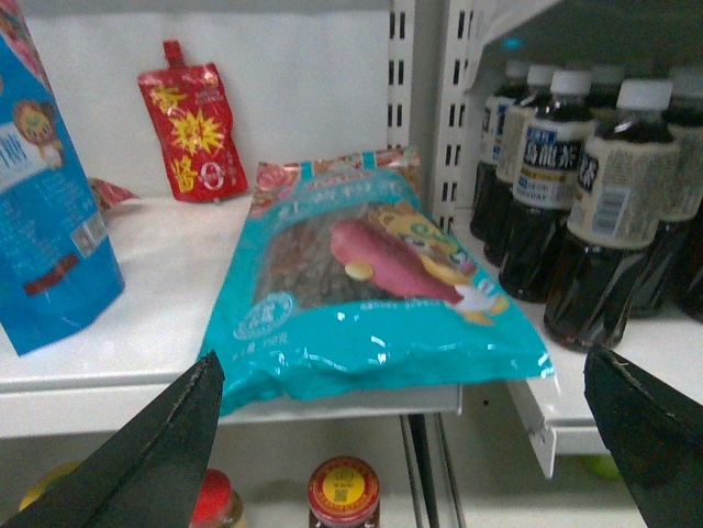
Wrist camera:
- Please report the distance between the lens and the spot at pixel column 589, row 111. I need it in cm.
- The camera is 36.8 cm from the spot at pixel column 589, row 111.
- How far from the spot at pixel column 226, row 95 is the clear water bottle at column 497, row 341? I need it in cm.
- I don't see any clear water bottle in this image.
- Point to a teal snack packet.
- column 363, row 286
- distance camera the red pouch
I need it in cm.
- 51.8 cm, roughly.
